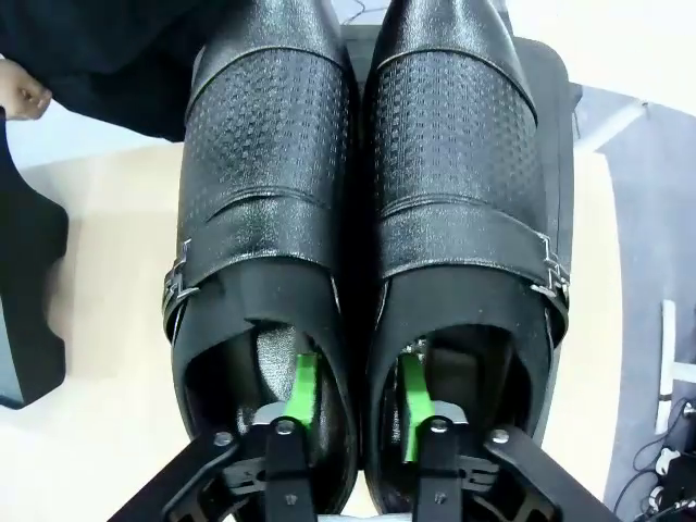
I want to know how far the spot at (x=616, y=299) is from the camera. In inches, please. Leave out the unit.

10.8

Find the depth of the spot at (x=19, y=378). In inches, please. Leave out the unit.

9.0

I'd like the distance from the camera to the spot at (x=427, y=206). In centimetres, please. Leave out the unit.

12.4

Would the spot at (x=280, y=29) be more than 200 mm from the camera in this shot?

no

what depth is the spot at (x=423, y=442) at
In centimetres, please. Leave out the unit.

10.0

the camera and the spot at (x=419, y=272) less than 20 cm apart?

yes

